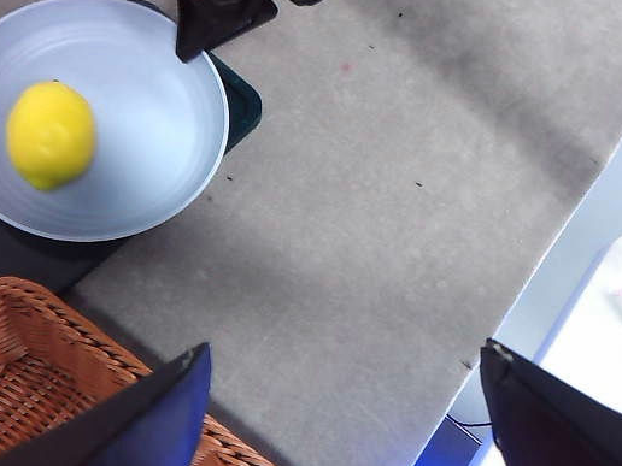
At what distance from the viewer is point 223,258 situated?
44.2 cm

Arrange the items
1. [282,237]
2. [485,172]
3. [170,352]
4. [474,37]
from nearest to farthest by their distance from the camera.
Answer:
1. [170,352]
2. [282,237]
3. [485,172]
4. [474,37]

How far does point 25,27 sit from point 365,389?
1.311ft

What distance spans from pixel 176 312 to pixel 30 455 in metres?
0.364

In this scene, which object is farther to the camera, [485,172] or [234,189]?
[485,172]

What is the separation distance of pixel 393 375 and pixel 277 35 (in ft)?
1.088

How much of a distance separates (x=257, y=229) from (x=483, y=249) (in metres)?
0.199

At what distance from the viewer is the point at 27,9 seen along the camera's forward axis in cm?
46.3

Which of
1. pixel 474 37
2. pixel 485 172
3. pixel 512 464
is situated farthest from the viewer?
pixel 474 37

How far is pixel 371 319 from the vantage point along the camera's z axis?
0.438 m

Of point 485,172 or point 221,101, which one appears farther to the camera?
point 485,172

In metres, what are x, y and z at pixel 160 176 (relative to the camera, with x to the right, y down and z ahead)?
(-0.120, -0.046, 0.453)

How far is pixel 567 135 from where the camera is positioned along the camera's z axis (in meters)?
0.532

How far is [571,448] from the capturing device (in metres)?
0.072

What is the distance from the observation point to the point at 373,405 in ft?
1.359

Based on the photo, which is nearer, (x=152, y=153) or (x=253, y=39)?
(x=152, y=153)

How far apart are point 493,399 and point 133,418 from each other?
0.062 meters

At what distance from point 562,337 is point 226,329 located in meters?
0.278

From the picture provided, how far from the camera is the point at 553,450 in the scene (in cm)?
7.6

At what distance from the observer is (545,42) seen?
0.571 meters

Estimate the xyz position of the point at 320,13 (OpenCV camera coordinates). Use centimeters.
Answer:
(0.9, -21.5, 54.6)

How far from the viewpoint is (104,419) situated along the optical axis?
0.251ft

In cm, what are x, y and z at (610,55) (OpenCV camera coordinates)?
(32.1, -19.1, 57.7)
